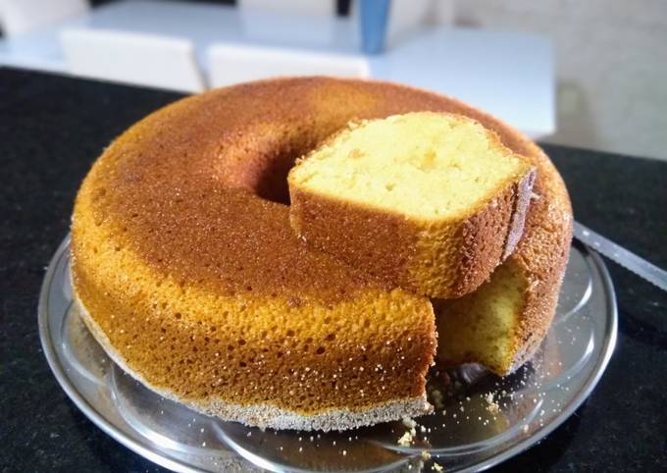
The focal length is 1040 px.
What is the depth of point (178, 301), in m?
0.471
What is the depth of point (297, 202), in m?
0.489
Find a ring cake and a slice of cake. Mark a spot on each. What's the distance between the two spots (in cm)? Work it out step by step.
Ring cake: at (280, 293), depth: about 46.6 cm
Slice of cake: at (415, 200), depth: about 46.9 cm
Difference across the image: about 7.4 cm
Depth difference = 46.9 - 46.6 = 0.3 cm
Straight-line distance = sqrt(difference across the image^2 + depth difference^2) = sqrt(7.4^2 + 0.3^2) = 7.4 cm
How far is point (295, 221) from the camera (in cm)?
49.3
